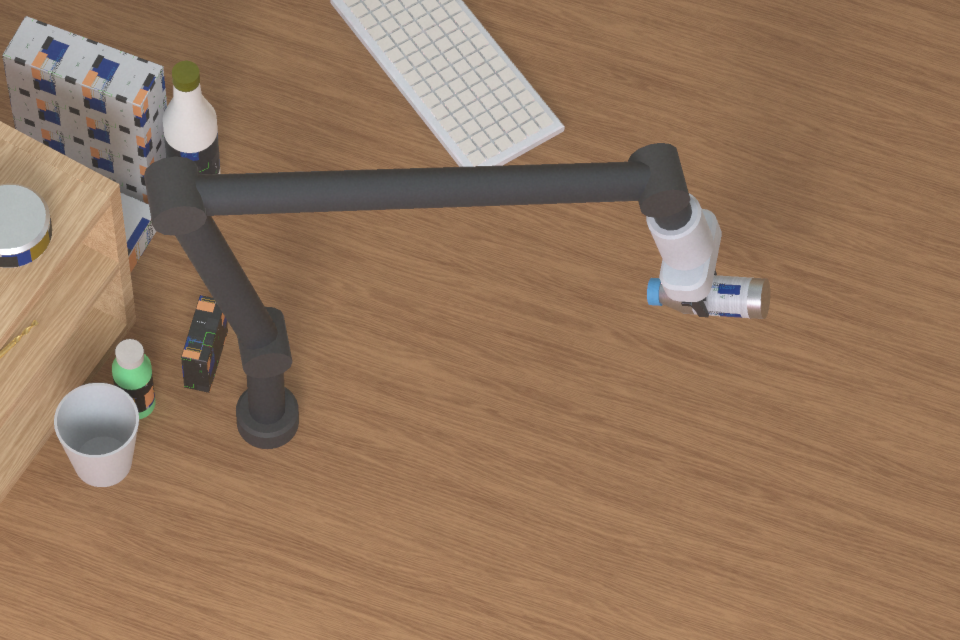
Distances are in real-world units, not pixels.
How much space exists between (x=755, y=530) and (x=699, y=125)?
0.526m

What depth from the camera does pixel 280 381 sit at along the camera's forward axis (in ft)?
10.912

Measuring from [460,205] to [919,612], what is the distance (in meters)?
0.704

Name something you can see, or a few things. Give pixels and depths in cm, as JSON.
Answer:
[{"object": "bottle", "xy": [134, 375], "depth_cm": 335.1}]

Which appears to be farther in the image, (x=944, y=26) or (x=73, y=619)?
(x=944, y=26)

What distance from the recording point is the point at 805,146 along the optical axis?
363.5cm

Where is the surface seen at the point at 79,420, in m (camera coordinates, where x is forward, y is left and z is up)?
(3.374, 0.434, -0.109)

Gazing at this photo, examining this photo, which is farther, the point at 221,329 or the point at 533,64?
the point at 533,64

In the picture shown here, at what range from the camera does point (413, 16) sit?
3.687 m

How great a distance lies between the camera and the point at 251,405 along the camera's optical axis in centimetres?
337.0

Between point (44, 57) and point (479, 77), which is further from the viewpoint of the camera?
point (479, 77)

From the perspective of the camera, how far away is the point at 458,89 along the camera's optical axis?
3.638 metres

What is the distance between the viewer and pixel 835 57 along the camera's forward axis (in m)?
3.699

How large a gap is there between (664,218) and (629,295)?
35.0 centimetres

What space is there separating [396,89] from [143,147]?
0.352m

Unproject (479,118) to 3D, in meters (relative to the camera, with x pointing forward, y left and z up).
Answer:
(3.619, 0.001, 0.234)

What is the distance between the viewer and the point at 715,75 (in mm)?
3680

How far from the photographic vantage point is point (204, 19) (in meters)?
3.695
